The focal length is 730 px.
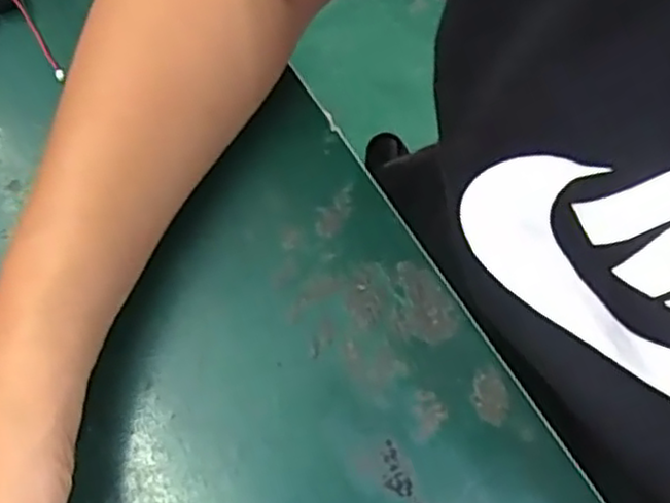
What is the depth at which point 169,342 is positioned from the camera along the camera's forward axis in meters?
0.322

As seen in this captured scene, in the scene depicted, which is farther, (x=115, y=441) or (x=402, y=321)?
(x=402, y=321)

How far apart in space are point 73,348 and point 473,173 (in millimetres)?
169

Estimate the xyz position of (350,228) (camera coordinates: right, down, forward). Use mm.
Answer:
(7, -11, 354)

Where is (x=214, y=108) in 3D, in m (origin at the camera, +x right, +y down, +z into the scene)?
(-0.052, -0.062, 0.315)

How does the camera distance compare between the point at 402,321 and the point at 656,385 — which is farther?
the point at 402,321

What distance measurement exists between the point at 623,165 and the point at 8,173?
278 millimetres

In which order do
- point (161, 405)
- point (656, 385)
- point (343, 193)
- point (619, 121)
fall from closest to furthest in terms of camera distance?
point (619, 121) → point (656, 385) → point (161, 405) → point (343, 193)

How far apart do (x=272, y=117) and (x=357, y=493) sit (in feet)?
0.605

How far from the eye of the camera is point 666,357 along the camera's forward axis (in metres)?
0.269

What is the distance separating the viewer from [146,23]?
0.998 ft

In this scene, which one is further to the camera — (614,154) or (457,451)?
(457,451)

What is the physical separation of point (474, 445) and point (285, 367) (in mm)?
86

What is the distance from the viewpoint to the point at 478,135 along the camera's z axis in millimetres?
289

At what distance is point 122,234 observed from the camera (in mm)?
294

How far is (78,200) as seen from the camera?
280 millimetres

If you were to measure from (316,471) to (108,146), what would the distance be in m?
0.159

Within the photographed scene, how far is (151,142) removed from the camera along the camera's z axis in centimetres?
30.0

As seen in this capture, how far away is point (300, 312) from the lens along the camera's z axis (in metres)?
0.335

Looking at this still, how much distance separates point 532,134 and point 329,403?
13.9cm

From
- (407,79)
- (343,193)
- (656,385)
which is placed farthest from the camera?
(407,79)

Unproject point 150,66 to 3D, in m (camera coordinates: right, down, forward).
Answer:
(-0.076, -0.077, 0.300)

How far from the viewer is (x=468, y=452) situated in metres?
0.312
